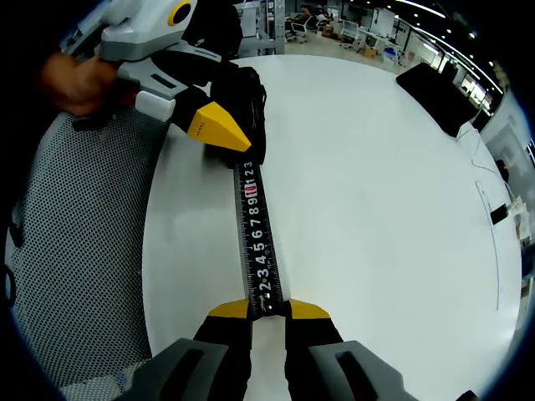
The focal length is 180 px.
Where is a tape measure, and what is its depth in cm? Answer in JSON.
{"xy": [259, 259], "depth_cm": 11.7}
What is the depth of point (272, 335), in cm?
11.4
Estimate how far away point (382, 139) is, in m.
0.192
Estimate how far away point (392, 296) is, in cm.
12.0
